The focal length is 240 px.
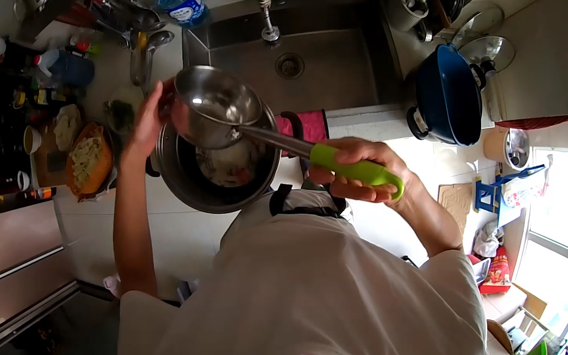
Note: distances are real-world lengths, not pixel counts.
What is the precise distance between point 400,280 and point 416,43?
0.726 m

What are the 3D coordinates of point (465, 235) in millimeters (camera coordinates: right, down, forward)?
(1435, 488, 1443)

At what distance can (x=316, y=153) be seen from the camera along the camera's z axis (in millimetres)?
273

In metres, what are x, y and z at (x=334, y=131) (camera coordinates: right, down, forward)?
(0.143, -0.129, 0.657)

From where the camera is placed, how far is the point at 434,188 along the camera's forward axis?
143.8cm

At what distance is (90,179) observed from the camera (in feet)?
1.894

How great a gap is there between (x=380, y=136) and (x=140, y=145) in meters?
0.619

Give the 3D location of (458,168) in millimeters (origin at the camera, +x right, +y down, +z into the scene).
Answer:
(1510, -49, 1659)

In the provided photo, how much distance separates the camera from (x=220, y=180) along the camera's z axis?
0.662m

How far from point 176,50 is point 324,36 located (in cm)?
60.0

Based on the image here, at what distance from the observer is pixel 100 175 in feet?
1.933

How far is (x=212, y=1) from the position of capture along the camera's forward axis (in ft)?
1.931

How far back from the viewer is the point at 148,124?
316 millimetres

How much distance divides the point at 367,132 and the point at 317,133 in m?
0.150

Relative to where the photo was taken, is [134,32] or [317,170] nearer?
[317,170]

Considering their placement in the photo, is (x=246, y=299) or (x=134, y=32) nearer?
(x=246, y=299)

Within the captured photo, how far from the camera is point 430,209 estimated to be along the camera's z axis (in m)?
0.299

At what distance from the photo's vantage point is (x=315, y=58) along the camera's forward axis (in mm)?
1014

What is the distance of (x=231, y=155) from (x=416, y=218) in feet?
1.467

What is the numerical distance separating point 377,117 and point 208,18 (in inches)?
23.78
